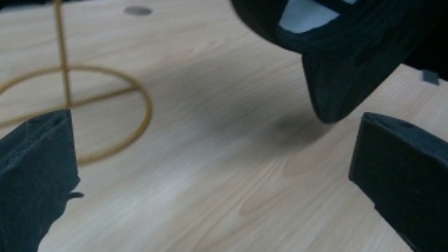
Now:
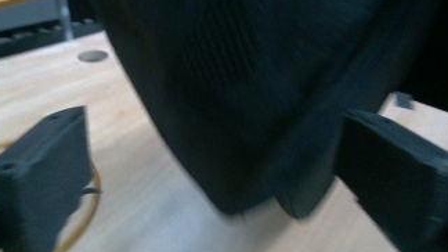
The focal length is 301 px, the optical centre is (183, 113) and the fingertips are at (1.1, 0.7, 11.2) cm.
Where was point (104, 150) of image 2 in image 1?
[152, 82]
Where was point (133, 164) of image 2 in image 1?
[179, 95]
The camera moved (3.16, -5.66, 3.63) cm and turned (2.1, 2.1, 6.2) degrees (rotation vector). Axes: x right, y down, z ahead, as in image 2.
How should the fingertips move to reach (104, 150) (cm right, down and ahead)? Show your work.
Same point in image 1: (152, 82)
Lens distortion: small
Without the rotation = (152, 82) rotated by (-2.1, -2.1, -6.2) degrees = (138, 97)
Disparity in y = 97 - 150 = -53 px
Pixels from centre = 97 - 113 = -16 px
Depth = (focal length * move down - pixels from centre * move ahead) / disparity = (301 * (-5.66) - (-16) * 3.63) / (-53) = (-1703.66 - (-58.08)) / (-53) = -1645.58 / (-53) = 31.0 cm
Right of the camera = (x - centre x) * depth / focal length = (104 - 183) * 31.0 / 301 = -8.1 cm
Down from the camera = (y - centre y) * depth / focal length = (150 - 113) * 31.0 / 301 = 3.8 cm
Offset = (right, down, depth) - fingertips = (-8.1, 3.8, 31.0) - (1.1, 0.7, 11.2) = (-9.2, 3.1, 19.8) cm
Between the fingers? no
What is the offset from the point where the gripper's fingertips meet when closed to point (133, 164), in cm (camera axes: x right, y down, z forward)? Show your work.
Same point in image 1: (179, 95)
Lens distortion: small
Without the rotation = (179, 95) rotated by (-2.1, -2.1, -6.2) degrees = (167, 107)
Disparity in y = 107 - 164 = -57 px
Pixels from centre = 107 - 113 = -6 px
Depth = (focal length * move down - pixels from centre * move ahead) / disparity = (301 * (-5.66) - (-6) * 3.63) / (-57) = (-1703.66 - (-21.78)) / (-57) = -1681.88 / (-57) = 29.5 cm
Right of the camera = (x - centre x) * depth / focal length = (133 - 183) * 29.5 / 301 = -4.9 cm
Down from the camera = (y - centre y) * depth / focal length = (164 - 113) * 29.5 / 301 = 5.0 cm
Offset = (right, down, depth) - fingertips = (-4.9, 5.0, 29.5) - (1.1, 0.7, 11.2) = (-6.0, 4.3, 18.3) cm
Between the fingers? no
